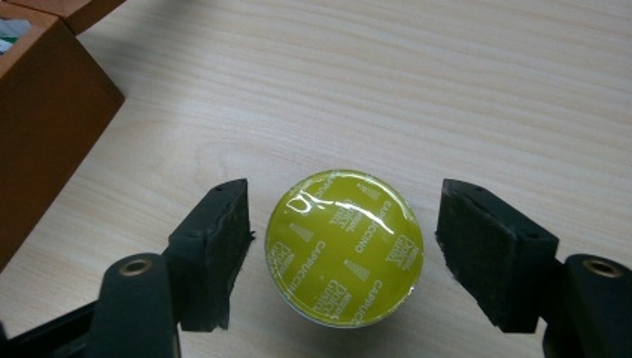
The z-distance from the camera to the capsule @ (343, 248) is 8 cm.
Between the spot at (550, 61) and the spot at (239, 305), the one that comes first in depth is the spot at (239, 305).
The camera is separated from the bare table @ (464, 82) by 18 cm.
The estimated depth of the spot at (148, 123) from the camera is 17 cm.
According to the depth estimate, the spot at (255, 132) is 17 cm from the camera.
